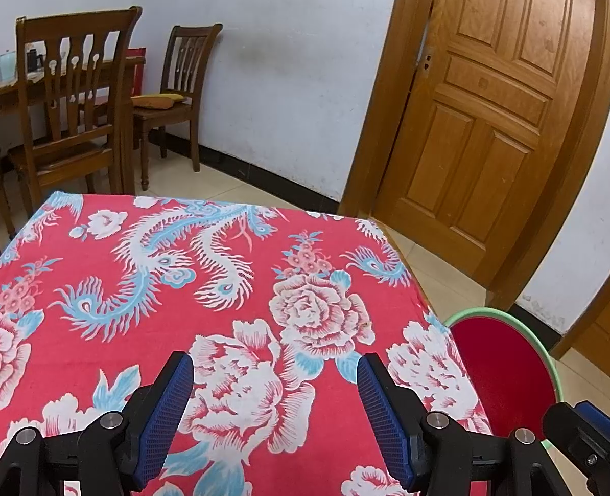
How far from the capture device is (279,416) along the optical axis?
0.222 m

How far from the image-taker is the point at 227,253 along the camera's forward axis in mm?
375

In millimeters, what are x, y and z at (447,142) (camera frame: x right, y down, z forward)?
(708, -527, 1394)

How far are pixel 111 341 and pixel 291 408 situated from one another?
17.0cm

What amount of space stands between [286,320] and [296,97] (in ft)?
4.617

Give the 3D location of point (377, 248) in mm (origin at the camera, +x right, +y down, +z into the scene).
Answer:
(109, -1, 467)

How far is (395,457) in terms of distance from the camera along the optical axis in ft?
0.231

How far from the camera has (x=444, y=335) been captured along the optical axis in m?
0.337

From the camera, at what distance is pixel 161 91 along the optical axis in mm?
1661

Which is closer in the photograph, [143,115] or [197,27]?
[143,115]

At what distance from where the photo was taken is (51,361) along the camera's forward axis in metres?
0.196

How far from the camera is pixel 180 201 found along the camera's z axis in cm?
45.2

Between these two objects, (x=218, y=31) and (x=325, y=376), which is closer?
(x=325, y=376)

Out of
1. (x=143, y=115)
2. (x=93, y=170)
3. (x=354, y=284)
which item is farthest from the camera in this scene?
(x=143, y=115)

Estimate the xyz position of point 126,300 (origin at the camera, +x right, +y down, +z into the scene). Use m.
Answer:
(-0.178, 0.051, 0.277)

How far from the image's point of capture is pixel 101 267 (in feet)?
0.995

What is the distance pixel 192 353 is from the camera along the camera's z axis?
0.251 m

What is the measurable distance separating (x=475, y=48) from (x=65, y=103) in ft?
5.541

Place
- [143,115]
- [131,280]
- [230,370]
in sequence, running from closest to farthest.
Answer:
[230,370], [131,280], [143,115]

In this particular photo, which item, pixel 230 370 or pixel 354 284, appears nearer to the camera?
pixel 230 370

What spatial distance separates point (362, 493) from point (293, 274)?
0.249m

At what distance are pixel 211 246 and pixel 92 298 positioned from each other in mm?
159

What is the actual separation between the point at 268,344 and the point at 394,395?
205 mm
